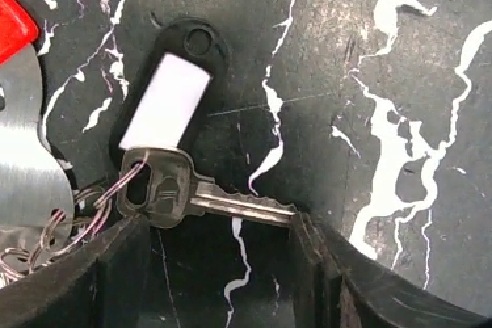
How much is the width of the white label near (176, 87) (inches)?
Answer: 0.6 inches.
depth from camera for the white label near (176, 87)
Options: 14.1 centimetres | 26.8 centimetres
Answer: 14.1 centimetres
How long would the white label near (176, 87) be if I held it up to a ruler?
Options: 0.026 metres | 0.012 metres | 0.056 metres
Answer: 0.026 metres
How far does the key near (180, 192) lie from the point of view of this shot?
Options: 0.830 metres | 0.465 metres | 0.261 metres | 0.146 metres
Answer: 0.146 metres
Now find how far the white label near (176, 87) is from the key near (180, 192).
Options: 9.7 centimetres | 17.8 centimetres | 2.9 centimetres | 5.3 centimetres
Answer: 2.9 centimetres
